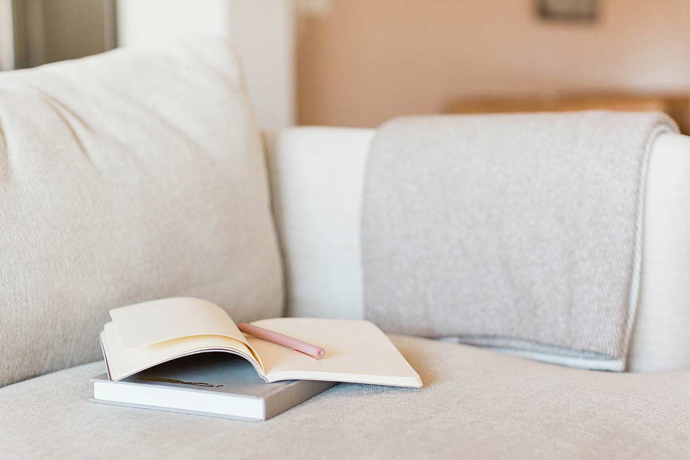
Can you tell how far point 393,131 is from the camera? Round it.
132cm.
Please determine whether the open notebook seen at 269,360 is closer to the camera than point 81,135. (yes/no)
Yes.
need distance the notebook page seen at 340,356 to the curved page seen at 164,351
Round it.
16cm.
Need the closer of the curved page seen at 164,351 and point 132,184 to the camera.
The curved page seen at 164,351.
Estimate the distance from the camera to the notebook page seen at 340,356. Round it.
98cm.
Find the depth of point 552,224. Round it.
118cm.
how far is it the open notebook seen at 269,360 to point 132,184
Round it.
29cm.
